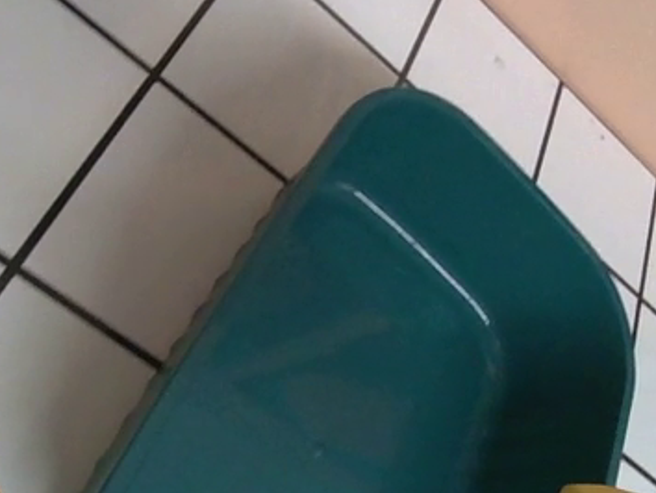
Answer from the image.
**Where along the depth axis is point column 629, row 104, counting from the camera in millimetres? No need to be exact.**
466 millimetres

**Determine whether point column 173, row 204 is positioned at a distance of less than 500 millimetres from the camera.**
yep

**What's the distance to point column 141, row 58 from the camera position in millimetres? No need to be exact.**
289 millimetres

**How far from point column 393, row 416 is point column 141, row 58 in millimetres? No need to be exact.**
179 millimetres

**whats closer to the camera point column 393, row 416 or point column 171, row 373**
point column 171, row 373

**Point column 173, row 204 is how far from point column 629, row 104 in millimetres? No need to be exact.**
316 millimetres

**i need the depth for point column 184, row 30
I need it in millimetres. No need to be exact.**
306 millimetres

